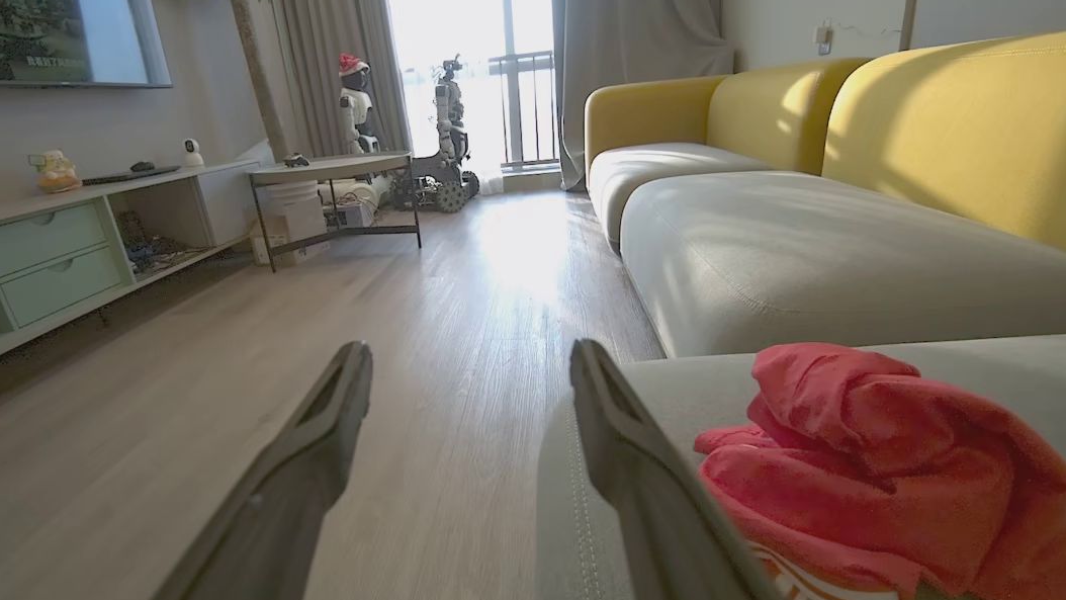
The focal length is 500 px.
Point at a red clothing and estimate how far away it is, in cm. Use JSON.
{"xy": [897, 486], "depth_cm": 22.2}
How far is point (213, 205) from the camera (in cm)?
216.7
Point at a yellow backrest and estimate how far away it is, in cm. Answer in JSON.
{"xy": [974, 124], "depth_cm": 91.7}
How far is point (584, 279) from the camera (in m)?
1.786
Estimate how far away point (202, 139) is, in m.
2.598
